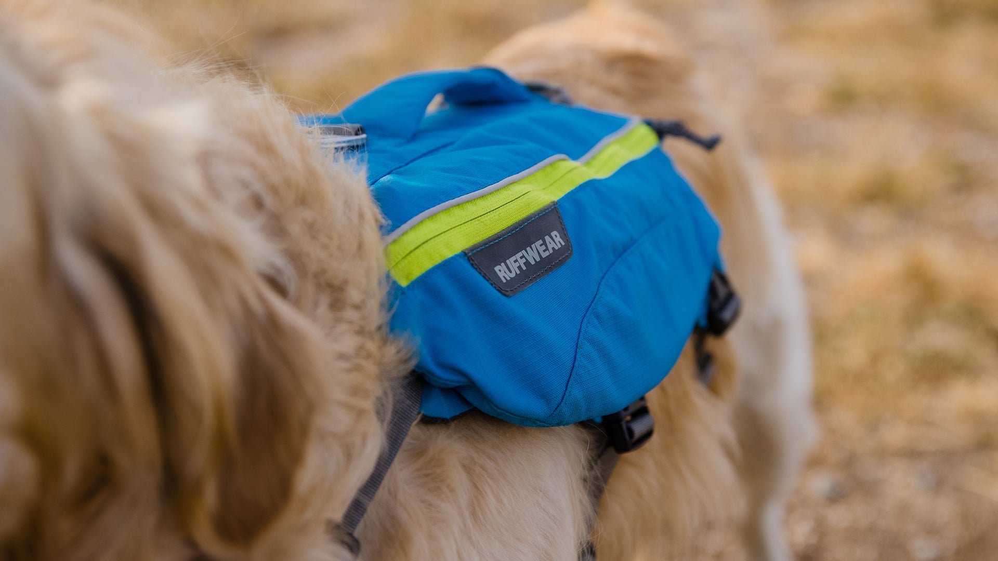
The true width of the yellow-green reflective stripe located at (506, 205) is 2.3 centimetres.
The distance between the lens and the black pull cord located at (681, 132) is 87.2 centimetres.
The distance between the camera and the black buckle located at (722, 305) comes out to 84.7 centimetres.
The width across the black buckle located at (722, 305) works out to 2.7 centimetres.
